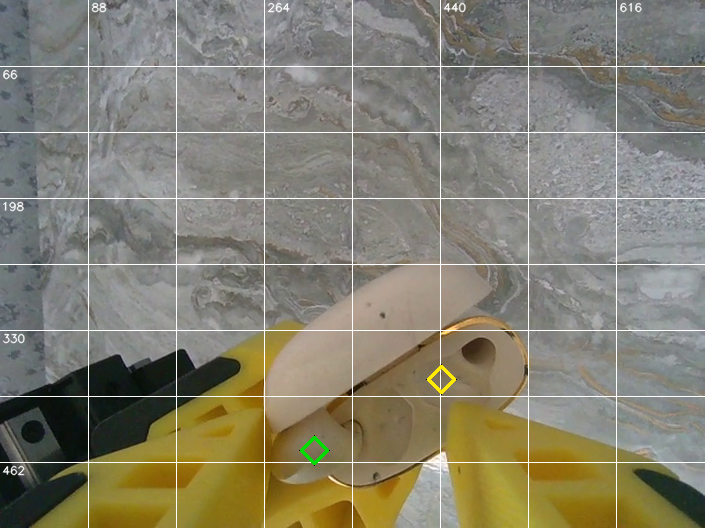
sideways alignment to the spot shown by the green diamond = 0.009 m to the left
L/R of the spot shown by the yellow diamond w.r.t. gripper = right
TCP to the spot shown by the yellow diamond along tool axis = 0.010 m
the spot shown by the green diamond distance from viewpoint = 0.089 m
